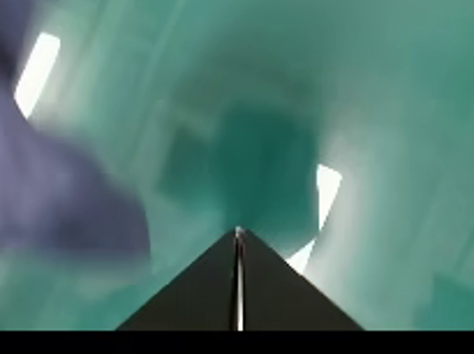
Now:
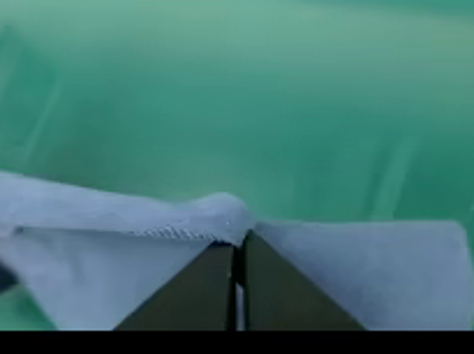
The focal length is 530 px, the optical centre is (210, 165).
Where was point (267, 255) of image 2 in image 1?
on the gripper
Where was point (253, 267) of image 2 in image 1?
on the gripper
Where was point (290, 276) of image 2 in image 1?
on the gripper
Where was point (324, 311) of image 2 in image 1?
on the gripper
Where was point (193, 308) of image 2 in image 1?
on the gripper
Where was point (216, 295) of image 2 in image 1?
on the gripper
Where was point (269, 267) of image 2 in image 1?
on the gripper
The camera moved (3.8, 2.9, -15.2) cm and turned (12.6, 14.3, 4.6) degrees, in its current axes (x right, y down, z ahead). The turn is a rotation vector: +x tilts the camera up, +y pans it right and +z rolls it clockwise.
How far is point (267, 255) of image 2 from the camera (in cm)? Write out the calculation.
In image 1: it moves with the camera, so can't triangulate
Estimated depth ≈ 14.2 cm
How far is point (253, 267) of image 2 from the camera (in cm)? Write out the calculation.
In image 1: it moves with the camera, so can't triangulate
Estimated depth ≈ 13.7 cm
